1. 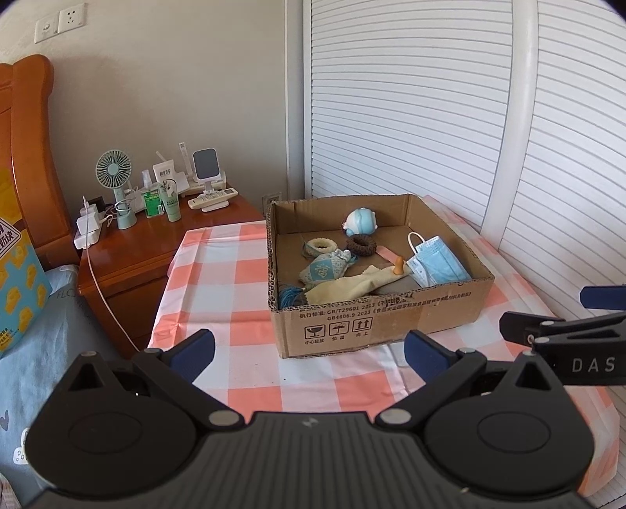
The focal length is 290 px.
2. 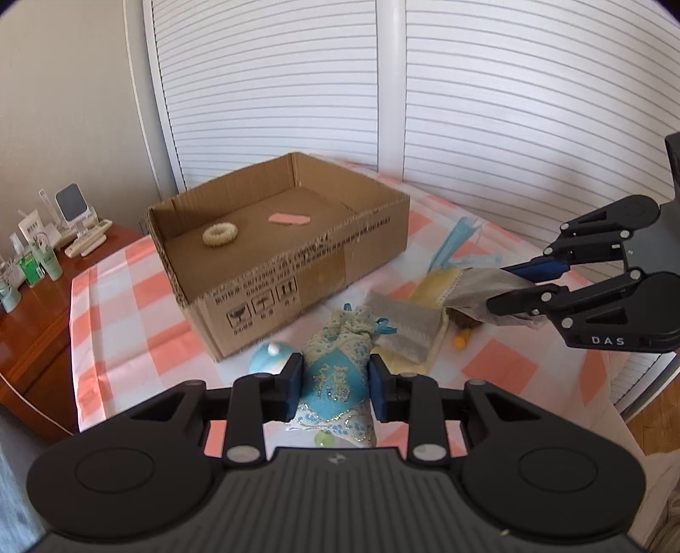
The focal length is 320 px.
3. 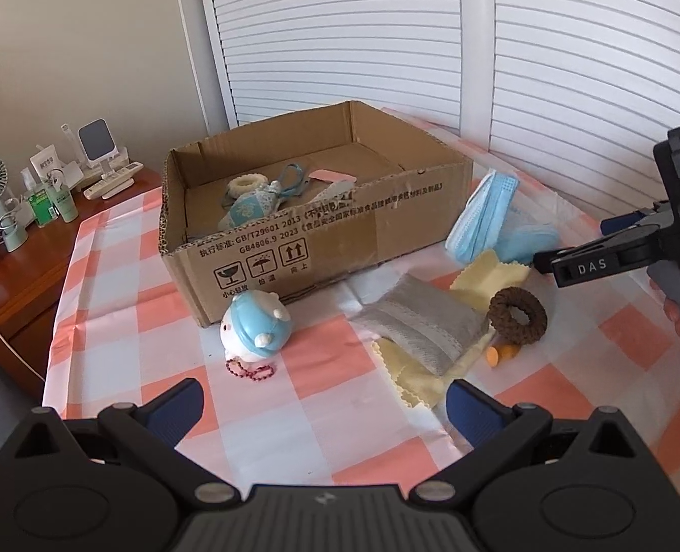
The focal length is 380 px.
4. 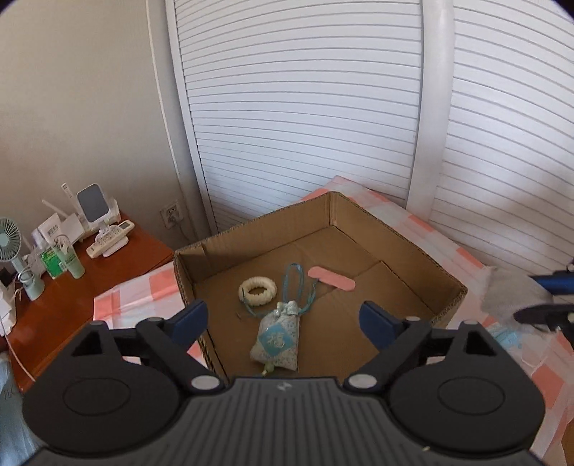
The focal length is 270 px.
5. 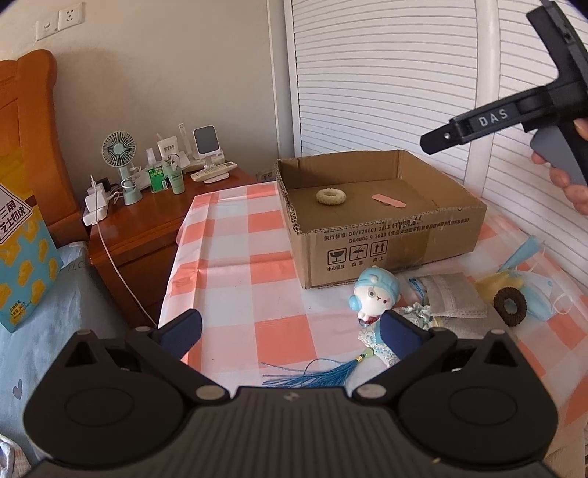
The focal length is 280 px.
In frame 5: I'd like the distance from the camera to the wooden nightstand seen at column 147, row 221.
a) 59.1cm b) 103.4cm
a
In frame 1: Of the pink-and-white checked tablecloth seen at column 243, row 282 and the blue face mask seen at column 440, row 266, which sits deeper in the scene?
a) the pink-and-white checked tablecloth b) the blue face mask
a
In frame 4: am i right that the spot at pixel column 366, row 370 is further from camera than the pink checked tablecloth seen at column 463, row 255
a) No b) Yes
a
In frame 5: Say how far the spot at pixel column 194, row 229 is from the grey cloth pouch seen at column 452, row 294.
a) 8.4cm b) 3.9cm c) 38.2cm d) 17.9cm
c
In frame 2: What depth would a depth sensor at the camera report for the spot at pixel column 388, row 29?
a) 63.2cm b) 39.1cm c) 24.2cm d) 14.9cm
b
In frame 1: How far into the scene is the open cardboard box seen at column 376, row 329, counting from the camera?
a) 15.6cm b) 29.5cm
b
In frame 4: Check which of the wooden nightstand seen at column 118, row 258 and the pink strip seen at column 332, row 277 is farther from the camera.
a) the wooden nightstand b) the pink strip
a
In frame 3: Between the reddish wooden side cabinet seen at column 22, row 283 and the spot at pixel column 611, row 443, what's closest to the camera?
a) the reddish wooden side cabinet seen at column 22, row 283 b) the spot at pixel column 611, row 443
b
